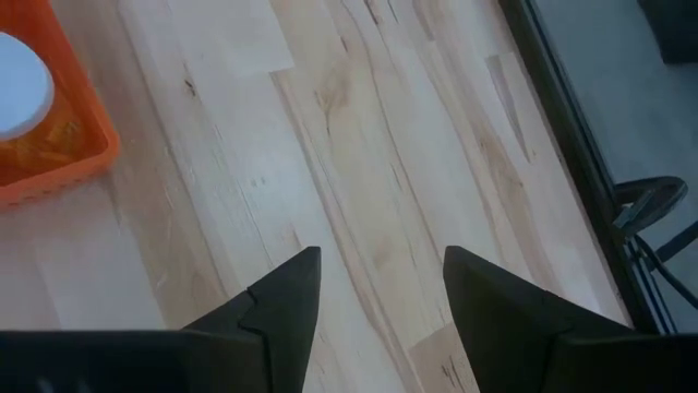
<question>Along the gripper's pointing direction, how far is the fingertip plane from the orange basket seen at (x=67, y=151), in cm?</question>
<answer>Around 5.4 centimeters.</answer>
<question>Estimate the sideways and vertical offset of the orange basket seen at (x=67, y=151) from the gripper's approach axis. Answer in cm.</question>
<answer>13.4 centimeters to the left, 2.1 centimeters up.</answer>
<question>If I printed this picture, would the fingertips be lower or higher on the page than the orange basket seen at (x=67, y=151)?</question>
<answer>Lower.</answer>
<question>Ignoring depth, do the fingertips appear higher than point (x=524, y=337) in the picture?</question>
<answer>Yes.</answer>
